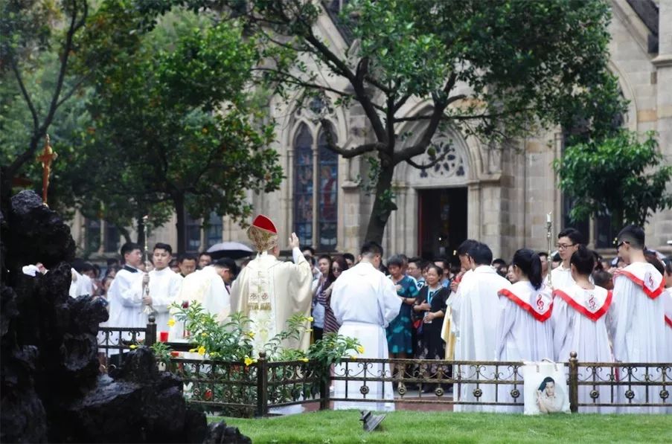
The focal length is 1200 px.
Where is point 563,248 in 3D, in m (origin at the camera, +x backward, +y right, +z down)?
(-13.22, 2.51, 0.30)

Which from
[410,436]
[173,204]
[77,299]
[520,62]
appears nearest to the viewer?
[77,299]

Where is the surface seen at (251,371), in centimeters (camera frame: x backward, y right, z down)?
(-1144, -81, 143)

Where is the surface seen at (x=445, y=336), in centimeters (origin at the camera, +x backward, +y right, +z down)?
(-1456, 133, 139)

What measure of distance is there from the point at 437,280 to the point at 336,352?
494 cm

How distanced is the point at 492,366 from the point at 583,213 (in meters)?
10.0

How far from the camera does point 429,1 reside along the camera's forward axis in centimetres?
1950

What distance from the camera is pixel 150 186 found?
1039 inches

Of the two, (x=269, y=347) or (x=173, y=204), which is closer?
(x=269, y=347)

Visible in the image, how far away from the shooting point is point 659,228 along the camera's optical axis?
24.0 m

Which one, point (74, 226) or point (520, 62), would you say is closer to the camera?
point (520, 62)

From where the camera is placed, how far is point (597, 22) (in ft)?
64.4

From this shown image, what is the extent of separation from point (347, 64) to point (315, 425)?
39.0ft

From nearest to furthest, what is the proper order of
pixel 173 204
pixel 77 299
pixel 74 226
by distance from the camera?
pixel 77 299 < pixel 173 204 < pixel 74 226

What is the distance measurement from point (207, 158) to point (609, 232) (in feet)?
28.7

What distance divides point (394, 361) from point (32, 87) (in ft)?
60.9

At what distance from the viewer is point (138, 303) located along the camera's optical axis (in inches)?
679

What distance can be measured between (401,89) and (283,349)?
6.85 m

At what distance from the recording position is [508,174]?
26.6 metres

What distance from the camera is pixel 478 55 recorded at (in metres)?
19.0

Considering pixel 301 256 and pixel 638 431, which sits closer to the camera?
pixel 638 431

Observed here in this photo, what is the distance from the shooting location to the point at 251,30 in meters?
21.8

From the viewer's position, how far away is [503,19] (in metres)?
18.6
